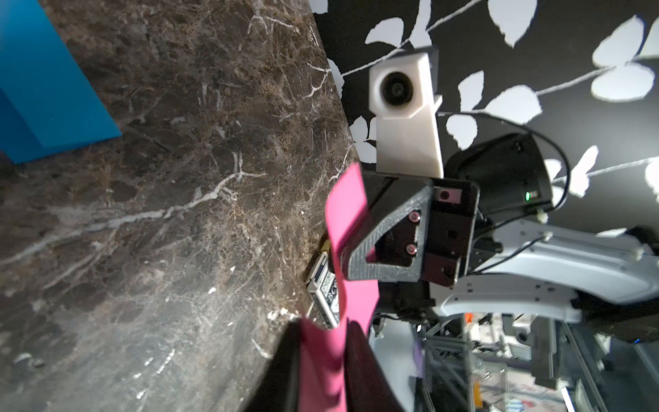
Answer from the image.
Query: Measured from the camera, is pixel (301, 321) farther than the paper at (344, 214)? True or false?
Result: False
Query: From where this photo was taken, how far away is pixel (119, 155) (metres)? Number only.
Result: 0.178
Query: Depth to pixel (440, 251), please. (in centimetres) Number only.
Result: 14.7
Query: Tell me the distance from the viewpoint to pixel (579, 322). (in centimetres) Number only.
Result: 30.1
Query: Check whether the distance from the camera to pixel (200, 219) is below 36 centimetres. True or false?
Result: True
